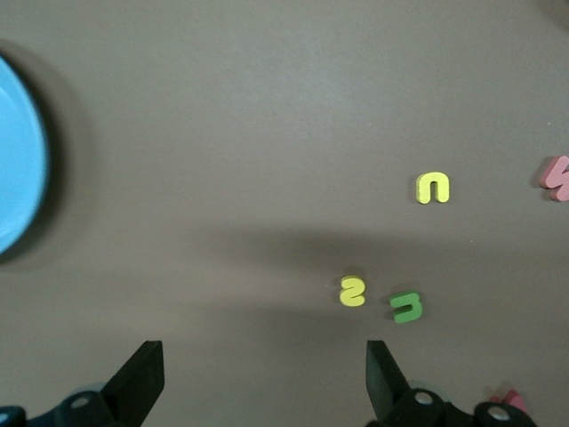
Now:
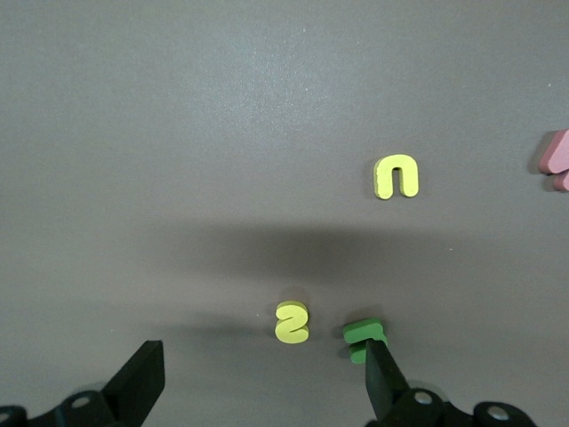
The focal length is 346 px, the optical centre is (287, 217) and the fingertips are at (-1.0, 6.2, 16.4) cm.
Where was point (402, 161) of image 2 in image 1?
[437, 177]
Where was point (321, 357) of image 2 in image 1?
[372, 317]
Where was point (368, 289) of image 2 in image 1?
[409, 269]
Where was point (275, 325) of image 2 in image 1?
[340, 293]
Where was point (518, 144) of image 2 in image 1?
[524, 165]
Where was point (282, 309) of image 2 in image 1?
[345, 281]
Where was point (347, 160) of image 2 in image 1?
[395, 174]
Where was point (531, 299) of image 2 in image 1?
[531, 283]
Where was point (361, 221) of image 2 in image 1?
[405, 219]
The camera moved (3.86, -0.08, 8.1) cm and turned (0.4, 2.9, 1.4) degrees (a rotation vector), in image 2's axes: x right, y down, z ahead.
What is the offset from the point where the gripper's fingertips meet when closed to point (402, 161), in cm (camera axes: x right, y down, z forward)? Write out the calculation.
Same point in image 1: (437, 177)
Lens distortion: small
Without the rotation = (437, 177) rotated by (-0.4, -2.9, -1.4) degrees = (416, 177)
Disparity in y = 177 - 161 = 16 px
Pixels from centre = 177 - 217 = -40 px
Depth = (focal length · move down - pixels from centre · move ahead) / disparity = (346 · (-0.08) - (-40) · 8.1) / 16 = (-27.68 - (-324)) / 16 = 296.32 / 16 = 18.5 cm
Right of the camera = (x - centre x) · depth / focal length = (402 - 287) · 18.5 / 346 = 6.1 cm
Down from the camera = (y - centre y) · depth / focal length = (161 - 217) · 18.5 / 346 = -3.0 cm
Offset = (right, down, depth) - fingertips = (6.1, -3.0, 18.5) - (-1.0, 6.2, 16.4) = (7.1, -9.2, 2.1) cm
Would closing now pinch that exact spot? no
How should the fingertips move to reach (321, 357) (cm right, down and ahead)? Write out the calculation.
Same point in image 1: (372, 317)
Lens distortion: small
Without the rotation = (372, 317) rotated by (-0.4, -2.9, -1.4) degrees = (356, 317)
Disparity in y = 317 - 357 = -40 px
Pixels from centre = 317 - 217 = 100 px
Depth = (focal length · move down - pixels from centre · move ahead) / disparity = (346 · (-0.08) - 100 · 8.1) / (-40) = (-27.68 - 810) / (-40) = -837.68 / (-40) = 20.9 cm
Right of the camera = (x - centre x) · depth / focal length = (321 - 287) · 20.9 / 346 = 2.1 cm
Down from the camera = (y - centre y) · depth / focal length = (357 - 217) · 20.9 / 346 = 8.5 cm
Offset = (right, down, depth) - fingertips = (2.1, 8.5, 20.9) - (-1.0, 6.2, 16.4) = (3.1, 2.3, 4.5) cm
Would closing now pinch that exact spot? no
